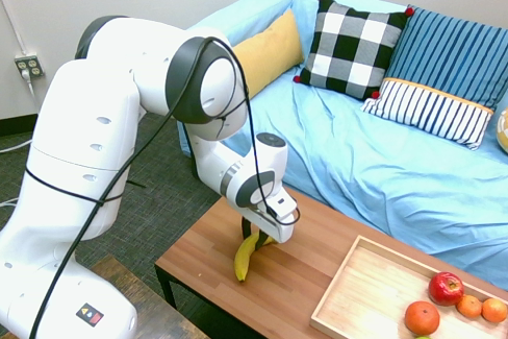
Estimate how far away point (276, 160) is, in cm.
91.1
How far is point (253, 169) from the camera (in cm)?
88.2
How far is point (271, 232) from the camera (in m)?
1.048
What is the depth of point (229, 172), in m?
0.888
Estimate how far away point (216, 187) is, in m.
0.913
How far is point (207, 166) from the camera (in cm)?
90.4
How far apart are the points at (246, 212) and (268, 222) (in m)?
0.073
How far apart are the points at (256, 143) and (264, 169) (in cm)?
6.5
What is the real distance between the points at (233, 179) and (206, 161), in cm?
7.3
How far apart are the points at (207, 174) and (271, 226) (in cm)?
23.0
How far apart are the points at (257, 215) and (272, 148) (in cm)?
21.8
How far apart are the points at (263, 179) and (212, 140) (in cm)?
19.4
